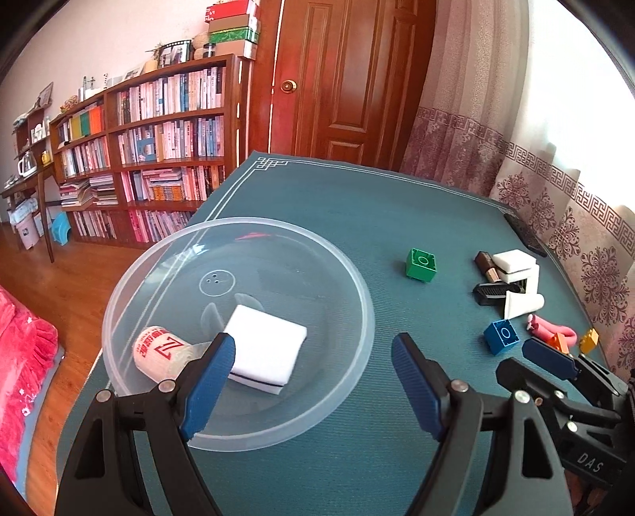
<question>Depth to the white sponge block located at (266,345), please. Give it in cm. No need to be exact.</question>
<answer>16</answer>
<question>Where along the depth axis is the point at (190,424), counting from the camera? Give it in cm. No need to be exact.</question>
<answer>6</answer>
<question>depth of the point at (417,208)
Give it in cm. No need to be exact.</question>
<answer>41</answer>
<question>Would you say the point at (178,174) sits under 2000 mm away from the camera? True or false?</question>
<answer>True</answer>
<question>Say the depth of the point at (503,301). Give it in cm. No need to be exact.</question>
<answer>24</answer>
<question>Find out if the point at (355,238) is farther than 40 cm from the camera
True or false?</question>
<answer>False</answer>
